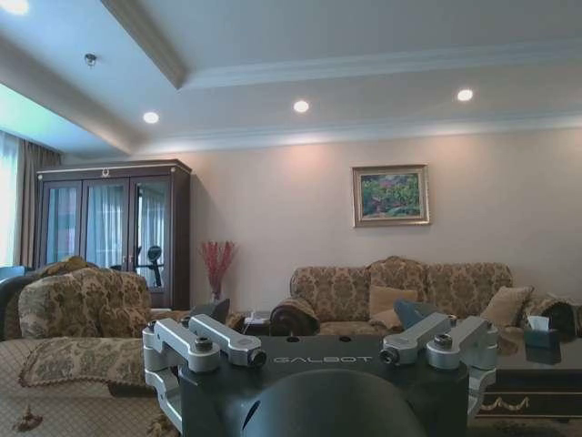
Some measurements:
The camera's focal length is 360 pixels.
- The surface at [54, 34] — depth?
- ~237 cm
- Could you tell me how far apart the surface at [258, 99] and the surface at [65, 301] really are?
- ~238 cm
- From where this photo was taken, how far away is the surface at [198, 67]?
- ~303 cm
- Work out how far the surface at [258, 99] is from the camera's viewpoint.
- ~336 cm
- Ranking the surface at [299, 309] and the surface at [65, 301] by distance from the camera, which comes out farther?
- the surface at [299, 309]
- What's the camera depth reading for the surface at [20, 83]?
- ~265 cm
